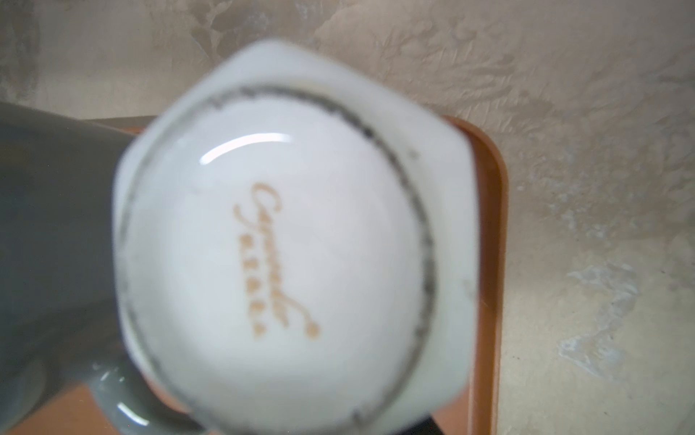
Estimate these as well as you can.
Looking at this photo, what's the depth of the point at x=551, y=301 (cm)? About 13.1 centimeters
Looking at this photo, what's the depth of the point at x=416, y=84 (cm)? About 13.7 centimeters
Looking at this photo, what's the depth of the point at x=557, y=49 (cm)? About 12.5 centimeters
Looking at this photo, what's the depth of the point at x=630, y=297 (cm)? About 12.5 centimeters
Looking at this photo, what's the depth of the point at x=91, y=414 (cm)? About 18.6 centimeters
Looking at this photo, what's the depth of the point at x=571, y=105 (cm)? About 12.5 centimeters
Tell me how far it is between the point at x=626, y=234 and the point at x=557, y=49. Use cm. About 9.5 centimeters
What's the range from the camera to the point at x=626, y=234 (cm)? About 12.4 centimeters
